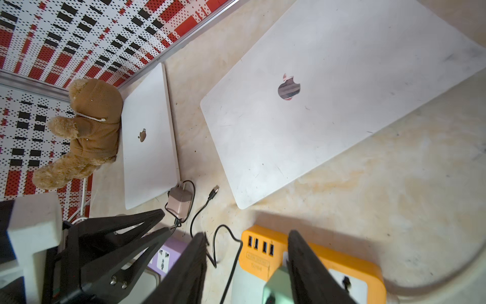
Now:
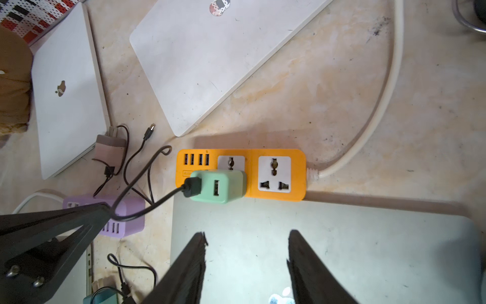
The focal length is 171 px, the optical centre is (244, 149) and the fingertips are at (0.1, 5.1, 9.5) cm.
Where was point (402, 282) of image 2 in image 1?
out of view
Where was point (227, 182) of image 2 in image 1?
out of view
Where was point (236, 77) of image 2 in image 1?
[303, 167]
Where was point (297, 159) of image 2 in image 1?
[375, 288]
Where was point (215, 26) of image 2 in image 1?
[283, 111]
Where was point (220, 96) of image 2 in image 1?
[285, 183]
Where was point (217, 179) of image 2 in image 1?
out of view
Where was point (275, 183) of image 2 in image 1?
out of view
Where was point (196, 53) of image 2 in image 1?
[263, 133]
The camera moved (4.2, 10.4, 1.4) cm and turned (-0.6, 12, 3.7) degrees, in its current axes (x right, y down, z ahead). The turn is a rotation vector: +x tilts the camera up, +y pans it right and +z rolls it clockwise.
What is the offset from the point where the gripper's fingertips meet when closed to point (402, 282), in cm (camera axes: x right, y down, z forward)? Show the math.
In image 1: out of view, so can't triangulate
Depth by eye ≈ 14.5 cm
Right of the camera ≈ 13.5 cm
Down from the camera ≈ 10.5 cm
Offset = (right, down, depth) - fingertips = (13.5, 10.5, 14.5) - (0.1, 5.1, 9.5) = (13.4, 5.4, 5.0) cm
Between the fingers? no
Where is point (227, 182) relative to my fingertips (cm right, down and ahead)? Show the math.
In image 1: out of view, so can't triangulate
Depth by eye ≈ 14.6 cm
Right of the camera ≈ -1.4 cm
Down from the camera ≈ 2.6 cm
Offset = (right, down, depth) - fingertips = (-1.4, 2.6, 14.6) - (0.1, 5.1, 9.5) = (-1.5, -2.5, 5.1) cm
Between the fingers? no
